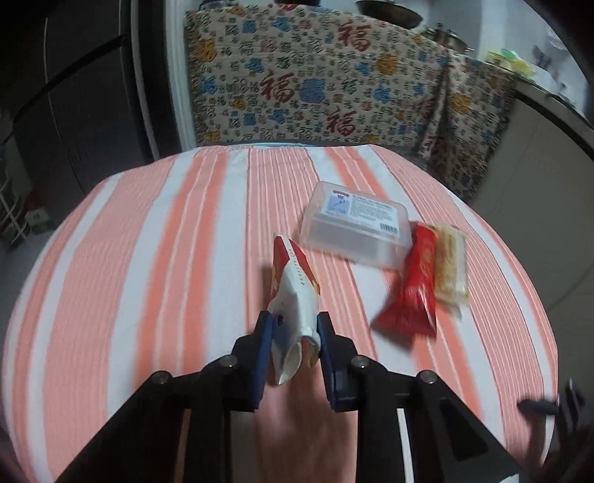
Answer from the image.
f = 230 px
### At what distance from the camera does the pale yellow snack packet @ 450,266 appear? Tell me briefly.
The pale yellow snack packet @ 450,266 sits about 0.175 m away.

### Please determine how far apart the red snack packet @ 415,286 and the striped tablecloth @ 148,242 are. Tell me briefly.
approx 0.238 m

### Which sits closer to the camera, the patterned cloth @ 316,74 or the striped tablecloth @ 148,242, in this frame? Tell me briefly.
Pretty sure it's the striped tablecloth.

